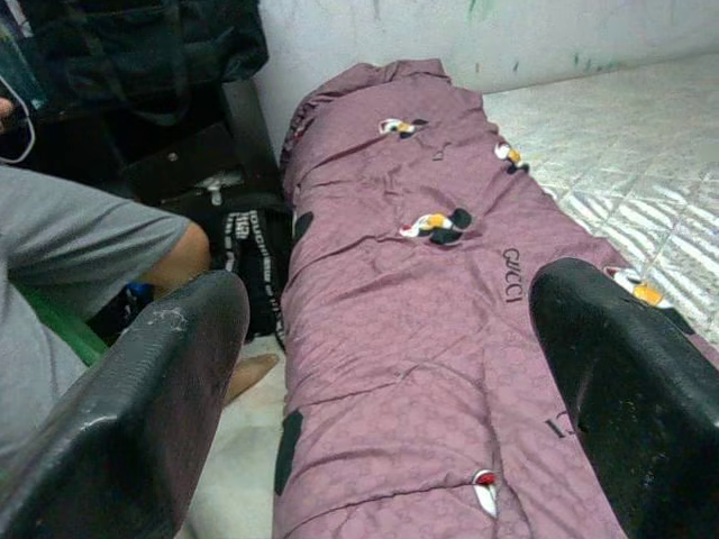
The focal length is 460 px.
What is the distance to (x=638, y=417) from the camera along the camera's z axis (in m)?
0.065

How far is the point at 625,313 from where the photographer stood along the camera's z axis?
0.072 metres

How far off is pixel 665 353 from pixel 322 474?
44.6 centimetres

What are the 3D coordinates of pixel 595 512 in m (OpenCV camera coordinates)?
(0.182, 0.189, 0.356)

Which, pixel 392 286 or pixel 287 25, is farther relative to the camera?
pixel 287 25

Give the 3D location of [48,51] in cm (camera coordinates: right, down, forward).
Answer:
(-64.8, -45.2, 94.6)

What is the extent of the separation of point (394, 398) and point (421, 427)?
0.049m

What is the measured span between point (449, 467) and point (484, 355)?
14.0 centimetres

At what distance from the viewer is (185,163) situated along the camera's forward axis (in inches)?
41.73

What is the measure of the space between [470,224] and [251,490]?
0.599m

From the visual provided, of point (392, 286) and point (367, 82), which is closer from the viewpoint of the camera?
point (392, 286)

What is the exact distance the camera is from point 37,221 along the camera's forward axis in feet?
2.291

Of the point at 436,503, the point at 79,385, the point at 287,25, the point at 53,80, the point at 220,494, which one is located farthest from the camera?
the point at 287,25

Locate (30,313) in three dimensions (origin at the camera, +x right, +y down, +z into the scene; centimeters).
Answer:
(-45.8, 6.1, 63.2)

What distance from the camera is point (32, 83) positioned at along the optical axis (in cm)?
105.2

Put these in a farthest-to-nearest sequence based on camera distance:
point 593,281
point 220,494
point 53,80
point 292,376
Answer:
1. point 53,80
2. point 220,494
3. point 292,376
4. point 593,281

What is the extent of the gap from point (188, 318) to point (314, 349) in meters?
0.543

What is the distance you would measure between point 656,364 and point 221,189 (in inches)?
44.17

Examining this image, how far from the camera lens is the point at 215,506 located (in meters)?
0.805

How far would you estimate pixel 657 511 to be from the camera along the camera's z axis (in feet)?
0.206

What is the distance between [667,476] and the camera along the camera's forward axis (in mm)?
60

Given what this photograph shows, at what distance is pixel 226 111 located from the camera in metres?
1.003

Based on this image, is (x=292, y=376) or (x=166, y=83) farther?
(x=166, y=83)
